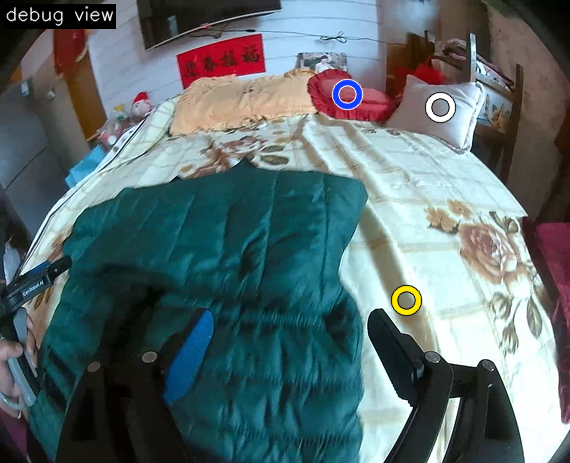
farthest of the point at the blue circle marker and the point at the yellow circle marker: point at the blue circle marker
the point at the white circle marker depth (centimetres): 49
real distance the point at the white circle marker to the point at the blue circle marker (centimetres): 39
